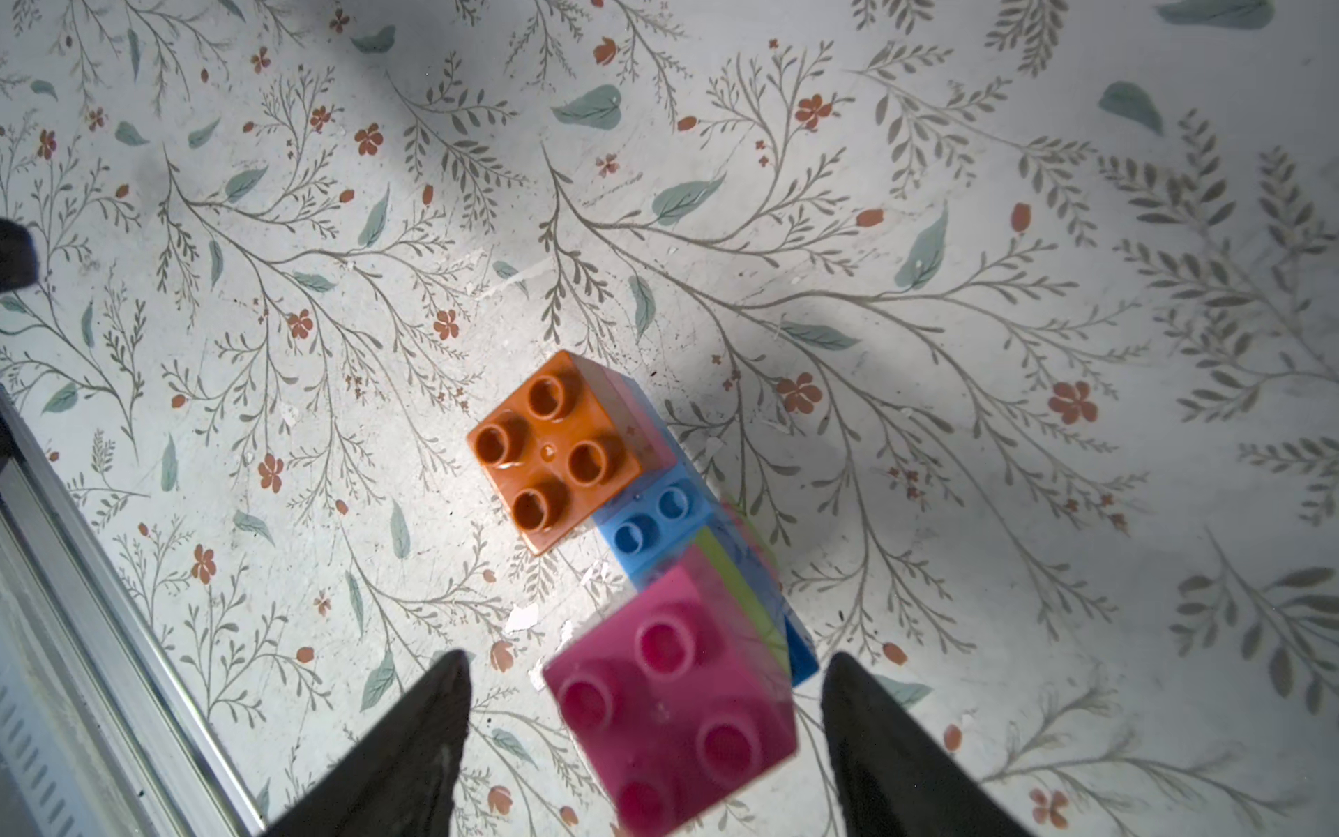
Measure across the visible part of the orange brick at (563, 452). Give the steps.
Actual size ≈ 2.9 cm
Edges: (519, 388), (600, 506)
Size in the image = √((600 − 519)² + (506 − 388)²) = 143 px
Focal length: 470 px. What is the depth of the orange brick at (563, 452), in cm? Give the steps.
Distance from the camera = focal length × actual size ÷ size in the image = 470 × 2.9 ÷ 143 = 9.5 cm
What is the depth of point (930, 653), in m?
0.169
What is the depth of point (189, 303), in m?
0.264
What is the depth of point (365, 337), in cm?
23.4
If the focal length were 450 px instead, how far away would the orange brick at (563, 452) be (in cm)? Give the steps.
Distance from the camera = focal length × actual size ÷ size in the image = 450 × 2.9 ÷ 143 = 9.1 cm
